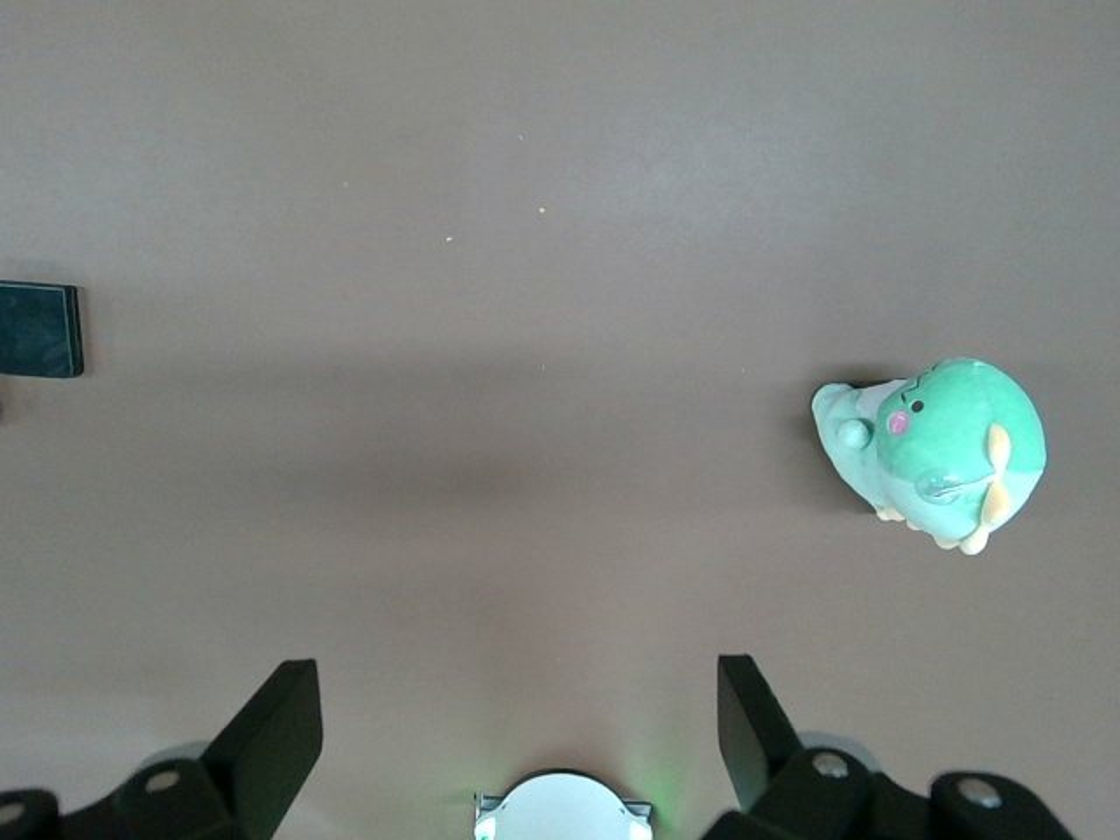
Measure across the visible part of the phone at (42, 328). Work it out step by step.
Real size ≈ 8.4 cm
Endpoints: (42, 284), (42, 377)
Size in the image = 377 − 284 = 93 px
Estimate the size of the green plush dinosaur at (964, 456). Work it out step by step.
Real size ≈ 15.7 cm
Endpoints: (845, 481), (1046, 440)
Size in the image = √((1046 − 845)² + (481 − 440)²) = 205 px
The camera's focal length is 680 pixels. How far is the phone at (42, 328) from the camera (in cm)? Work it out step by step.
Distance = focal length × real size / size in the image = 680 × 8.4 / 93 = 61.4 cm
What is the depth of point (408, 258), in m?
0.586
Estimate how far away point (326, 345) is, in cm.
60.7
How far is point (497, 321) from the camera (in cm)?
59.7
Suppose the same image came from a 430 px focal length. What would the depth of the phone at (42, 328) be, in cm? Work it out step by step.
Distance = focal length × real size / size in the image = 430 × 8.4 / 93 = 38.8 cm
